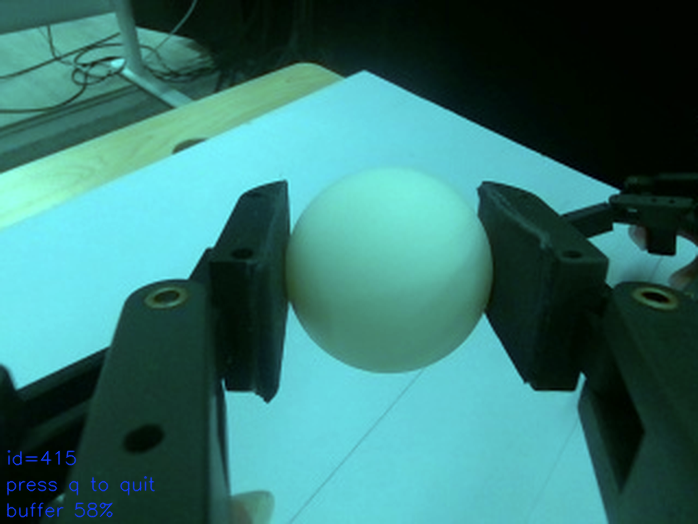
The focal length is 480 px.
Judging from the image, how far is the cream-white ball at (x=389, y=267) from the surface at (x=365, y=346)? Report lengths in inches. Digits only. 0.7
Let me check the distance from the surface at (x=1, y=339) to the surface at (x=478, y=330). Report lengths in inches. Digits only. 12.1
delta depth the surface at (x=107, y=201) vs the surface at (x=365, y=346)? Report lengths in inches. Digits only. 11.5
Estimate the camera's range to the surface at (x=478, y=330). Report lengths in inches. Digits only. 13.2
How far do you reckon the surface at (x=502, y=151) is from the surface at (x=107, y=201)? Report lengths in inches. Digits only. 15.5
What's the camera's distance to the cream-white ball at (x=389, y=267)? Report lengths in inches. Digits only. 3.7
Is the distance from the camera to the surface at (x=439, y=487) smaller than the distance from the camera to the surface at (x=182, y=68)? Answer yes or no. yes
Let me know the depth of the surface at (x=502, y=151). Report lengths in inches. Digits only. 20.2
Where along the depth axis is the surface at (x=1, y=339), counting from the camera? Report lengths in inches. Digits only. 11.4
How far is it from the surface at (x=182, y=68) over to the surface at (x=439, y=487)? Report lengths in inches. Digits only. 88.3
